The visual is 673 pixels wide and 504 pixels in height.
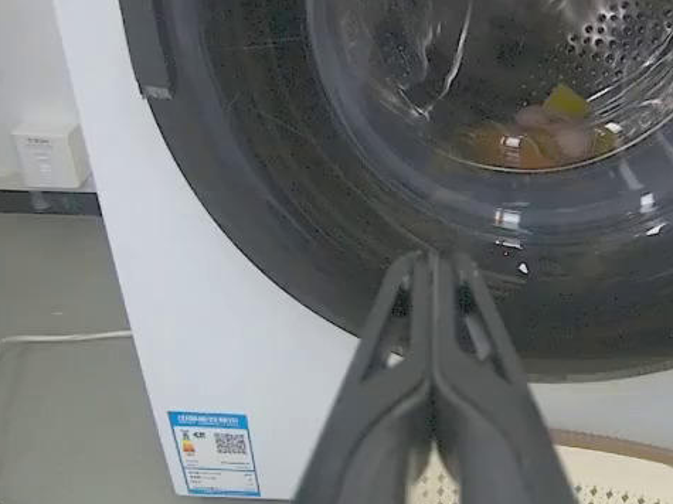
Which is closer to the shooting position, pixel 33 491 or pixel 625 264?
pixel 625 264

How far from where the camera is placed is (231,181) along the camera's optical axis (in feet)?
1.46

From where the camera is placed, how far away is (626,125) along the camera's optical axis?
17.71 inches

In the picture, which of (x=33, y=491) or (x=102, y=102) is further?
(x=33, y=491)

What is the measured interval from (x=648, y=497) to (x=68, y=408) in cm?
62.3

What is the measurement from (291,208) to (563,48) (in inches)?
8.07

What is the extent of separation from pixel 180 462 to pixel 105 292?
1.385 feet

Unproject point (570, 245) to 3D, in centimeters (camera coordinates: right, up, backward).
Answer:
(15.8, 0.3, -45.5)

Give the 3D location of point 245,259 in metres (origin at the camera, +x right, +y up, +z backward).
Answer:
(-0.063, -0.006, -0.514)

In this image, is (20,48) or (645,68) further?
(20,48)

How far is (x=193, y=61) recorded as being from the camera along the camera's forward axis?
1.340 feet

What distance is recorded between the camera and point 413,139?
18.76 inches

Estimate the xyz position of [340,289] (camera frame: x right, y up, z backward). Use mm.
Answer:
(4, -26, -471)

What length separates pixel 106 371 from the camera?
2.869 feet

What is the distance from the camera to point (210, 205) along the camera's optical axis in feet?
1.50

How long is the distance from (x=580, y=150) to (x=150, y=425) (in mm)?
557

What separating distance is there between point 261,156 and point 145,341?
21.2cm

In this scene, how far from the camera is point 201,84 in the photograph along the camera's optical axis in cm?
41.6

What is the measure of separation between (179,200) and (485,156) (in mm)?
213

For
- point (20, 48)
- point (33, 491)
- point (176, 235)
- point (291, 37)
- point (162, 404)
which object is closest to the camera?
point (291, 37)

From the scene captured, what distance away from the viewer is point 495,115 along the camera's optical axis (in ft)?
1.53

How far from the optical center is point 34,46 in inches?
41.90

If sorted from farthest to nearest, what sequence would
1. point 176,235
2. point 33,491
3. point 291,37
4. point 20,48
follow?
point 20,48 → point 33,491 → point 176,235 → point 291,37
